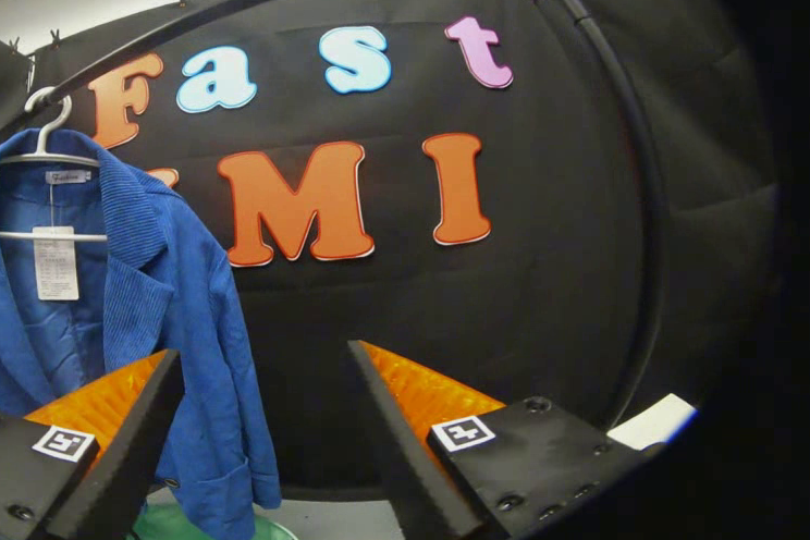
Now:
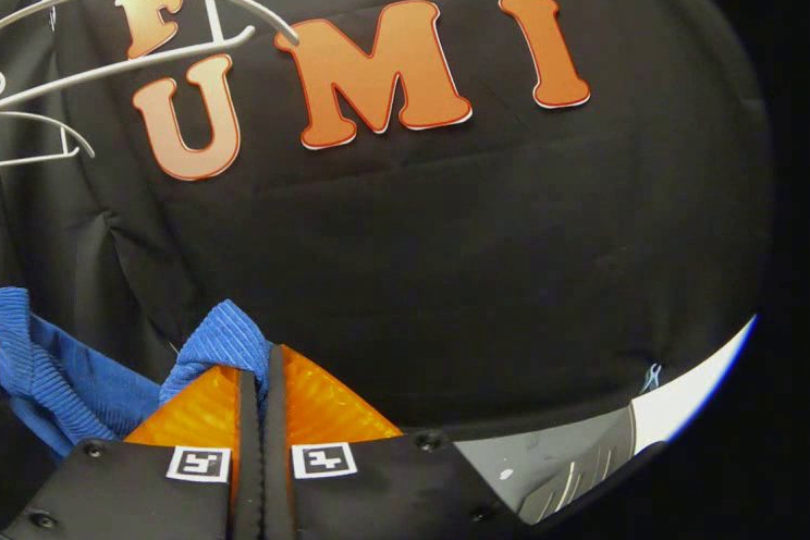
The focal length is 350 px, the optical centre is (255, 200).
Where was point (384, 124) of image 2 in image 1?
[297, 253]
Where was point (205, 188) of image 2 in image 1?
hidden
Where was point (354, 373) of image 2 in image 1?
hidden
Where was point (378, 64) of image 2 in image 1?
[300, 201]
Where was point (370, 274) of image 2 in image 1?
[269, 369]
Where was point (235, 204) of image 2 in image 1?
hidden
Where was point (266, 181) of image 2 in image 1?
hidden
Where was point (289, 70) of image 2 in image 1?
[225, 194]
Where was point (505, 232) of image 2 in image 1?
[393, 344]
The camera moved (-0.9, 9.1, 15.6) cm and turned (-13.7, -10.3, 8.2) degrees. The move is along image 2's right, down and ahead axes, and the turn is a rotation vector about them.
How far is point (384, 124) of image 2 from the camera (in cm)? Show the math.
In image 1: (297, 253)
Lens distortion: too large to triangulate
Depth ≈ 68.5 cm
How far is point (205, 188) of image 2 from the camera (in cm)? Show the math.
In image 1: hidden, so can't triangulate
Depth ≈ 86.4 cm
